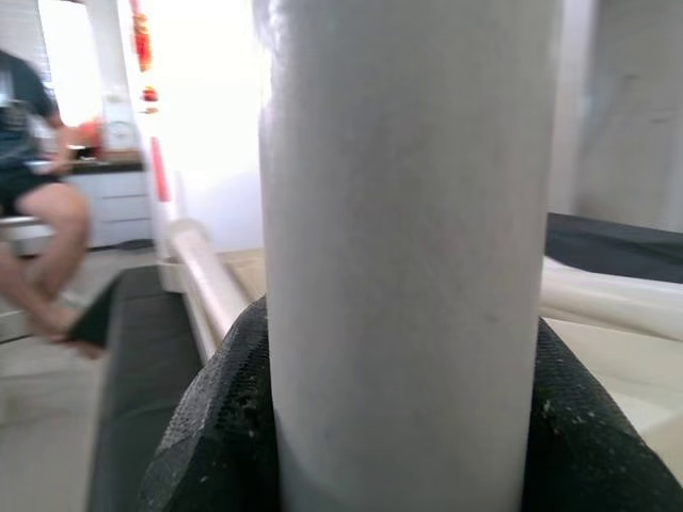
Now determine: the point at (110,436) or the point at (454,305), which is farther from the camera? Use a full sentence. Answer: Of the point at (110,436) and the point at (454,305), the one sitting further away is the point at (110,436).
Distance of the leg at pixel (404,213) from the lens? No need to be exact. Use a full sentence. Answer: From where the picture was taken, the leg at pixel (404,213) is about 5 cm away.
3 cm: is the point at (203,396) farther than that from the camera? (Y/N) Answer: Y.
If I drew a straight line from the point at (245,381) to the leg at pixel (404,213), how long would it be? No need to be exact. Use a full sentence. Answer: As the crow flies, the point at (245,381) to the leg at pixel (404,213) is 3 cm.
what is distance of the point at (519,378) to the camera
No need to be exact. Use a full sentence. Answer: The distance from the camera to the point at (519,378) is 6 cm.
